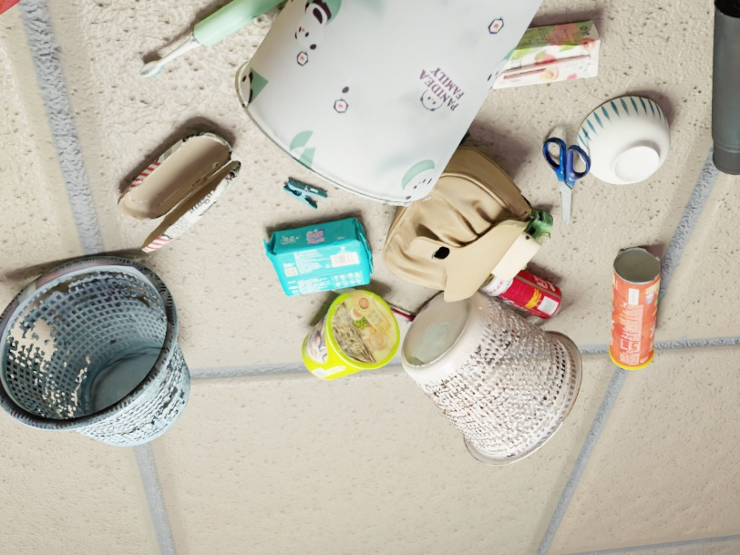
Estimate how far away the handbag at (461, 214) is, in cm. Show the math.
Edge pixels: (505, 171), (402, 279)
Real span ≈ 18.5 cm
Apparent span = √((505 - 402)² + (279 - 171)²) = 149 px
Focal length ≈ 840 px
Depth = focal length × real span / apparent span = 840 × 18.5 / 149 = 104.3 cm
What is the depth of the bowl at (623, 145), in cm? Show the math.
Edge pixels: (576, 140), (670, 140)
Real span ≈ 11.6 cm
Apparent span = 670 - 576 = 94 px
Depth = focal length × real span / apparent span = 840 × 11.6 / 94 = 103.7 cm
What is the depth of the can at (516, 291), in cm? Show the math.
Edge pixels: (491, 276), (560, 306)
Real span ≈ 10.8 cm
Apparent span = √((560 - 491)² + (306 - 276)²) = 75 px
Depth = focal length × real span / apparent span = 840 × 10.8 / 75 = 121.0 cm
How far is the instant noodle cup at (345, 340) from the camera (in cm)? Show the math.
Edge pixels: (303, 342), (399, 342)
Real span ≈ 13.6 cm
Apparent span = 399 - 303 = 96 px
Depth = focal length × real span / apparent span = 840 × 13.6 / 96 = 119.0 cm
